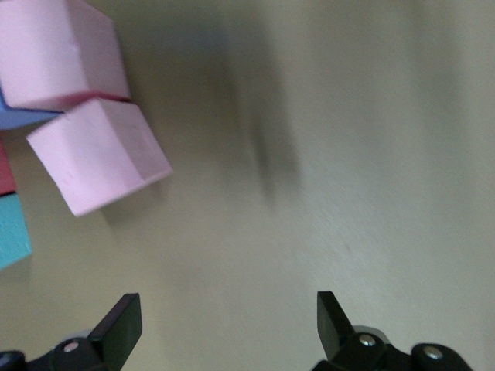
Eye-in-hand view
If the red block seen at (8, 185) were stacked directly on top of the pink block seen at (100, 152), which way would the red block seen at (8, 185) have to shift sideways in the image: left or right?
1) right
2) left
1

If the red block seen at (8, 185) is pushed straight away from the pink block seen at (100, 152), which way does the red block seen at (8, 185) slide in the image, left or right?
1) right
2) left
2

